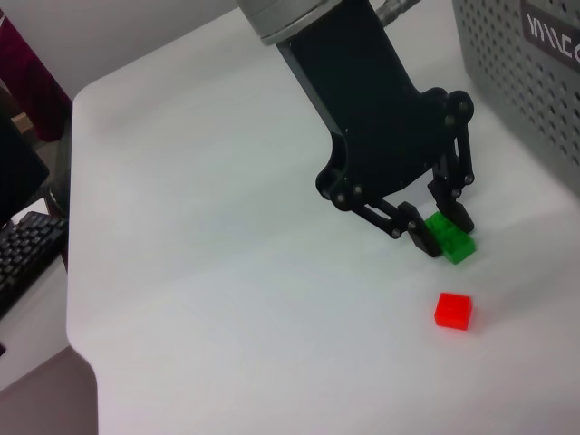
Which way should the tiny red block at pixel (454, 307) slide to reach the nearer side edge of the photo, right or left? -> Right
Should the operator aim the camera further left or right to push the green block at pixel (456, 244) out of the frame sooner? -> Left
